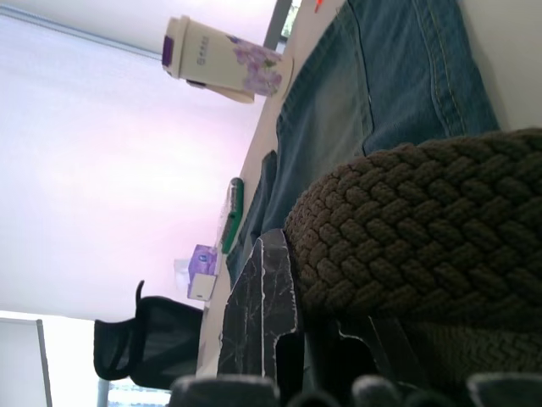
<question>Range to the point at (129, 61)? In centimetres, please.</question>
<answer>Approx. 83.7cm.</answer>
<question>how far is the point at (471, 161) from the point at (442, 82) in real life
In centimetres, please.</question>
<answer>Approx. 12.6cm.</answer>
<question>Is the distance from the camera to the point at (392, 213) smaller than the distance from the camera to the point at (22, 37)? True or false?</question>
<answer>True.</answer>
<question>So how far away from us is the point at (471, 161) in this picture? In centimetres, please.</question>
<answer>Approx. 6.0cm.</answer>
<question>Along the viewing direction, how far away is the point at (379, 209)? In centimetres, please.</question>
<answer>Approx. 6.3cm.</answer>
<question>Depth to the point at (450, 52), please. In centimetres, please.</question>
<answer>Approx. 16.3cm.</answer>
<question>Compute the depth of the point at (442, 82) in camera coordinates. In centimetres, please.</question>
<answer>Approx. 16.4cm.</answer>
